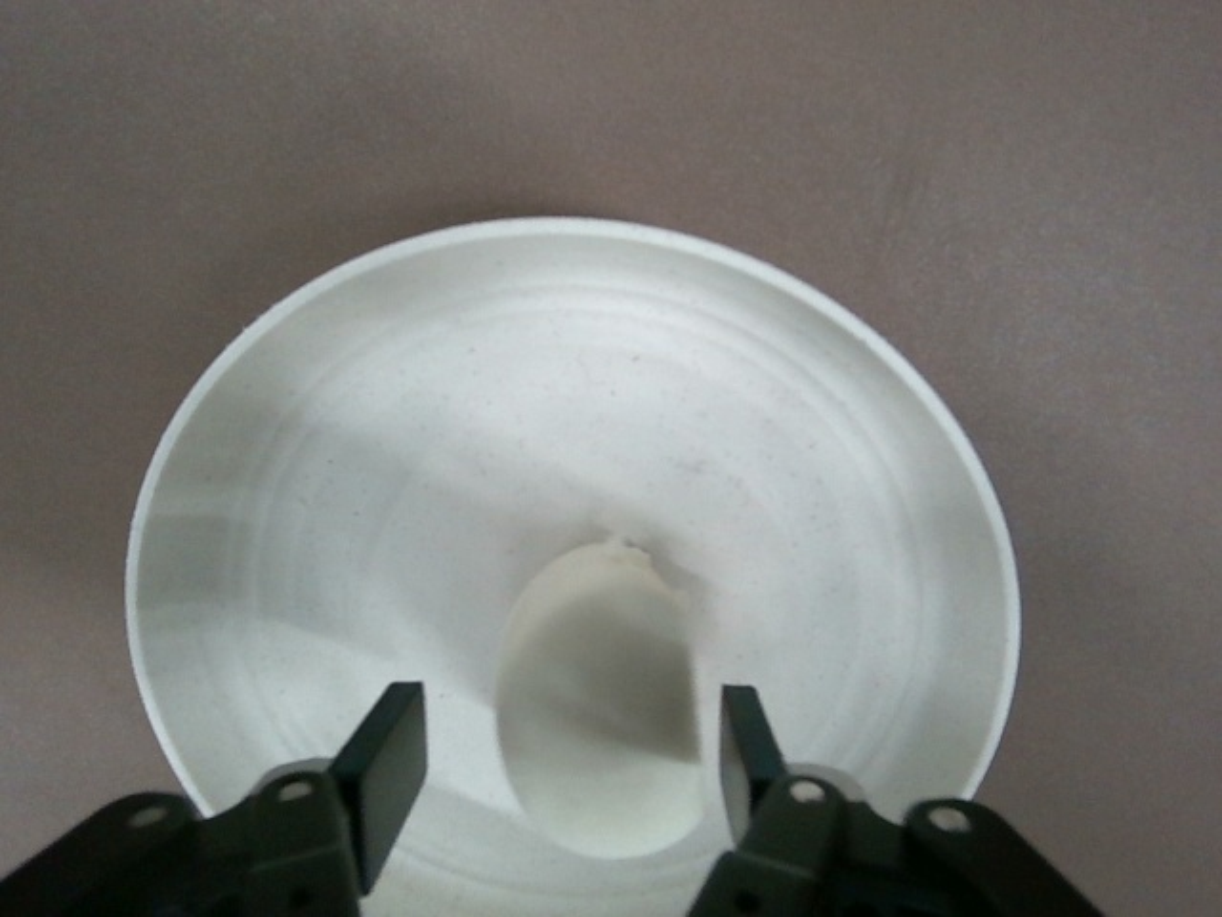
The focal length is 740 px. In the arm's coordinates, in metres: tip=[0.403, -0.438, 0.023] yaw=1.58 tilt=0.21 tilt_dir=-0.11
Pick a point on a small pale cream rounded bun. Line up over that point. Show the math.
Small pale cream rounded bun: pixel (596, 698)
Spot straight below the gripper: (570, 746)
Gap right in the picture ≈ 0.007 m
Gap up in the picture ≈ 0.023 m
Picture right, in the arm's axes = (cos(yaw), sin(yaw)) = (cos(1.58), sin(1.58)) = (-0.009, 1.000)
Picture up, in the arm's axes = (-sin(yaw), cos(yaw)) = (-1.000, -0.009)
Move = gap right × picture right + gap up × picture up = 0.007 × (-0.009, 1.000) + 0.023 × (-1.000, -0.009) = (-0.023, 0.007) m
New position = tip + move = (0.403, -0.438) + (-0.023, 0.007) = (0.380, -0.431) m
Length of the move = √((-0.023)² + 0.007²) = 0.024 m
Lined up before the move (within 0.02 m)? 0.024 ≥ 0.02, so no
